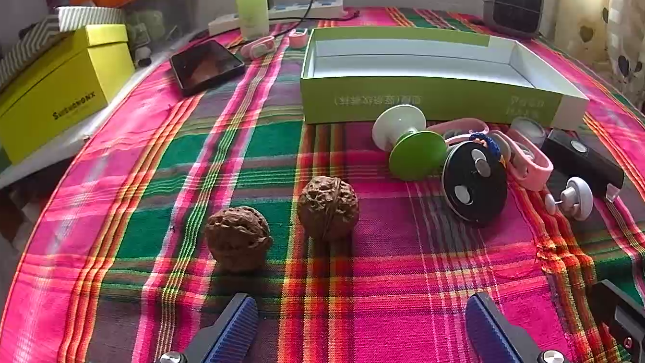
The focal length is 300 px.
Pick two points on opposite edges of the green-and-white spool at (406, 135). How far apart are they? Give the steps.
Real size ≈ 4.4 cm
Edges: (391, 107), (428, 175)
Size in the image = √((428 − 391)² + (175 − 107)²) = 77 px
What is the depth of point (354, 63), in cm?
27.3
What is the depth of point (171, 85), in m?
0.276
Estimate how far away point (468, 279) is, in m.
0.125
